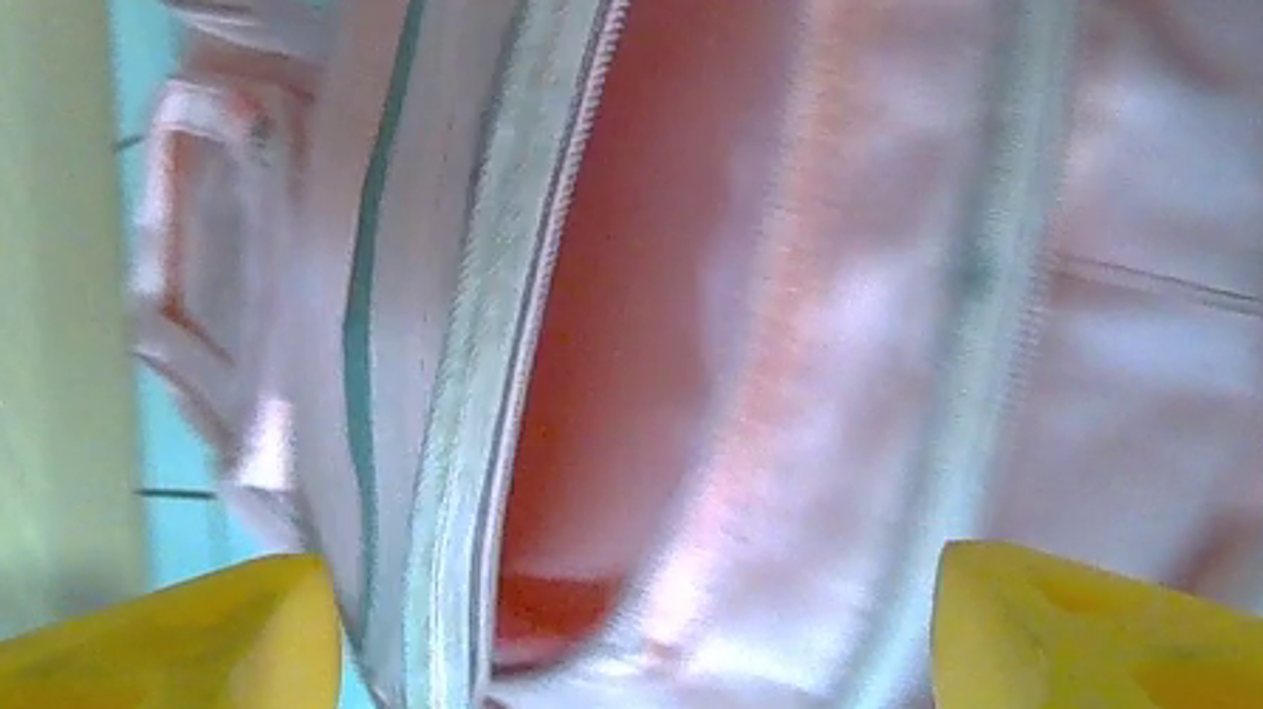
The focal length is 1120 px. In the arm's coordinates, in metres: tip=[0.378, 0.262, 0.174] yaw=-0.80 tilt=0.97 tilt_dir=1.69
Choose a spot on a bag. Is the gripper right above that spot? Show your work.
Bag: at (877, 38)
Where the gripper would land: (1157, 461)
Error right in the image ≈ -0.029 m
Error up in the image ≈ 0.063 m
Image right, in the arm's axes = (cos(yaw), sin(yaw)) = (cos(-0.80), sin(-0.80)) = (0.697, -0.717)
Image up, in the arm's axes = (-sin(yaw), cos(yaw)) = (0.717, 0.697)
Move = error right × image right + error up × image up = -0.029 × (0.697, -0.717) + 0.063 × (0.717, 0.697) = (0.025, 0.065) m
Target = tip + move = (0.378, 0.262) + (0.025, 0.065) = (0.403, 0.327) m
Distance to move = √(0.025² + 0.065²) = 0.070 m
Lined up (within 0.02 m)? 0.070 ≥ 0.02, so no
